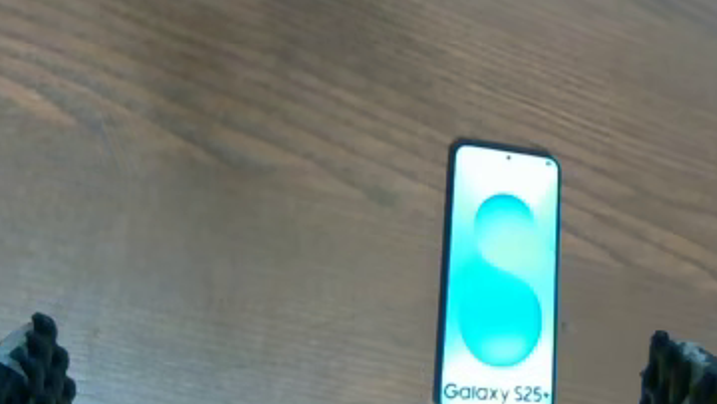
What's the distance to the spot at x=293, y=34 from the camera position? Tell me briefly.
Around 0.372 metres.

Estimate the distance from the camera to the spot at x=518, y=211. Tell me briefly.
Somewhere near 0.399 metres.

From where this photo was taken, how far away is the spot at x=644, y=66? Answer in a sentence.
The camera is 0.456 metres from the spot at x=644, y=66.

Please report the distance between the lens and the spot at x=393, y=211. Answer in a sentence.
It's 0.381 metres away.

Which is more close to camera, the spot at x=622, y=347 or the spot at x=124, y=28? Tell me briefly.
The spot at x=124, y=28, it seems.

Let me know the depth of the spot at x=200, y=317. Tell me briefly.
0.341 metres from the camera.

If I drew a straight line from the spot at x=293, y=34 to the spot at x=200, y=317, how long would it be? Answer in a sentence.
My estimate is 0.166 metres.

